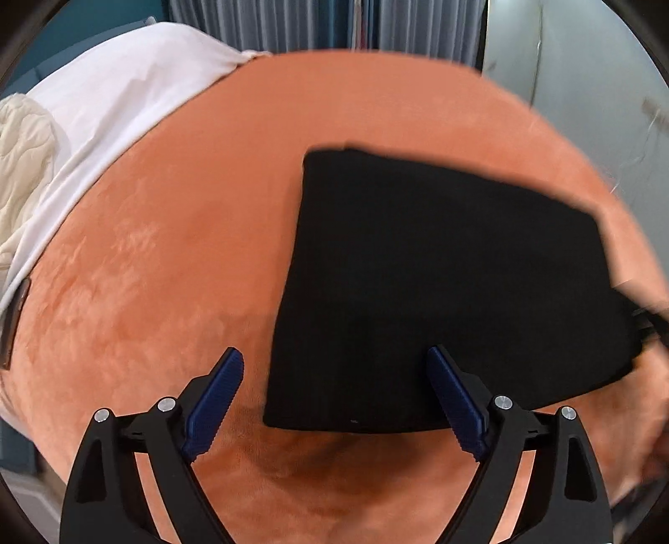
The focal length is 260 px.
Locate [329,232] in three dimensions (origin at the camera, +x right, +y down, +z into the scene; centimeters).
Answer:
(-0.4, -3.2, 16.6)

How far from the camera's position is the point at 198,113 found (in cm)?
42.7

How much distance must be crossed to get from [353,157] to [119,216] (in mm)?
287

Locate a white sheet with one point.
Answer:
[121, 96]

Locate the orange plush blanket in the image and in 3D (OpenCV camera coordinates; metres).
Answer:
[175,234], at (-0.147, -0.043, 0.202)

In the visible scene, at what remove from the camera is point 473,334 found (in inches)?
5.01

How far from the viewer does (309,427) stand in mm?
111

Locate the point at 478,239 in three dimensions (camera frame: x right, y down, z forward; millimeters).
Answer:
(99, -29, 159)

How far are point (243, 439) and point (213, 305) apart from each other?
0.088 m

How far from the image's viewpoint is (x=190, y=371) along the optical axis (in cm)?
13.2

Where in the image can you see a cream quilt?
(21, 159)

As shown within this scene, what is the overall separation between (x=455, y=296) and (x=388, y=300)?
4.0cm

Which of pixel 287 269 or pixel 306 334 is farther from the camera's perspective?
pixel 287 269

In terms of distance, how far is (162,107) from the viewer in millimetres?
450

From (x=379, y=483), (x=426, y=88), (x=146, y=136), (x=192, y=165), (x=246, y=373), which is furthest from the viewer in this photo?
(x=426, y=88)

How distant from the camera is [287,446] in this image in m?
0.110

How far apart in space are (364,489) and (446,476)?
4.2cm

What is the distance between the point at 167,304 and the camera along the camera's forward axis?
0.526ft

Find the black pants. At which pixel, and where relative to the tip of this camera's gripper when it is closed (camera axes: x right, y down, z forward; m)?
(452, 285), offset (0.069, -0.032, 0.012)

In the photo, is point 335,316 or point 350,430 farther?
point 335,316

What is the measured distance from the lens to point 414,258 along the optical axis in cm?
15.2
